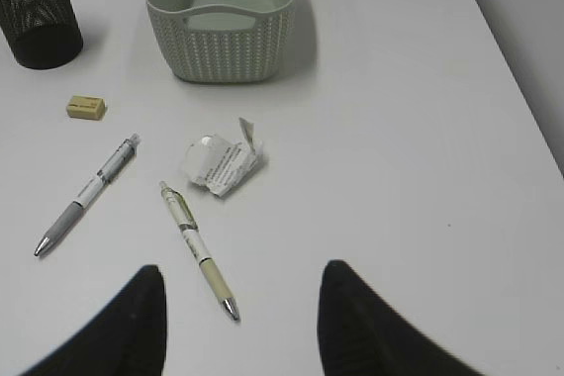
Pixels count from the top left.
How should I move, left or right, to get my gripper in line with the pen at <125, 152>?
The pen at <125, 152>? left.

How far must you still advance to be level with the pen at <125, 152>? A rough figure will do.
0.33 meters or so.

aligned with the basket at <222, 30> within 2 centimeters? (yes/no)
No.

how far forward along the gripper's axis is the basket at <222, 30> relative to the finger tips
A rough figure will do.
0.39 meters along the approach axis.

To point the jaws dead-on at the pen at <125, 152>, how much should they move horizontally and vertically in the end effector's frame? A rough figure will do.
Shift 0.11 meters left and 0.07 meters down.

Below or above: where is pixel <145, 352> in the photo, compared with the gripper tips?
Pixel <145, 352> appears below the gripper tips in the photo.

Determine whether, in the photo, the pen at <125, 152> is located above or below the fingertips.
The pen at <125, 152> appears above the fingertips in the photo.

